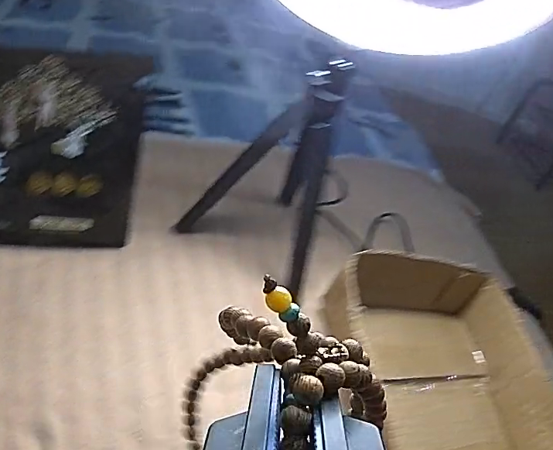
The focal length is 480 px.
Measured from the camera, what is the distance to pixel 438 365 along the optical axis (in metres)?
0.396

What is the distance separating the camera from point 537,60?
1.872 m

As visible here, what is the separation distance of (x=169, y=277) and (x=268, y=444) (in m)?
0.305

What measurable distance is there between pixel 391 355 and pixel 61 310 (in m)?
0.270

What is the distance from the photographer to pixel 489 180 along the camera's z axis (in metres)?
1.597

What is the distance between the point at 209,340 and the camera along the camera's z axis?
349 millimetres

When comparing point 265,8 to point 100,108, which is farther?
point 265,8

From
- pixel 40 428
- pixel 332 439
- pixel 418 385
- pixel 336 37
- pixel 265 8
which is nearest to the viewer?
pixel 332 439

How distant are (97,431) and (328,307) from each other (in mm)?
211

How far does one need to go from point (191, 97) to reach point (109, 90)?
33.0 centimetres

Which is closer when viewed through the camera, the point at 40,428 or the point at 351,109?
the point at 40,428

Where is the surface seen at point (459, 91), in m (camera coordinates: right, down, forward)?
(0.823, -0.620, 2.002)

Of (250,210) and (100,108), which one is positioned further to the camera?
(250,210)

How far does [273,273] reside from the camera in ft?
1.389

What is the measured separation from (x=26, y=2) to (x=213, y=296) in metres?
0.698

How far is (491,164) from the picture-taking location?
1.712 meters

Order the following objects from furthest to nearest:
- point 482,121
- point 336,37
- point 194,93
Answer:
point 482,121 > point 194,93 > point 336,37

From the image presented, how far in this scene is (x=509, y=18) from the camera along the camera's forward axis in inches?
11.54

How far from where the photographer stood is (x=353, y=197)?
55.4 cm

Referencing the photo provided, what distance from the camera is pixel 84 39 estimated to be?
66.4cm

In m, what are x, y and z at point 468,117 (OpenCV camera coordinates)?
(0.865, -0.500, 2.010)

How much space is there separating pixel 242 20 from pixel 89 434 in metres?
0.887

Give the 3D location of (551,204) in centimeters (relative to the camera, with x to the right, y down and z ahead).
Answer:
(108.2, -9.6, 166.4)
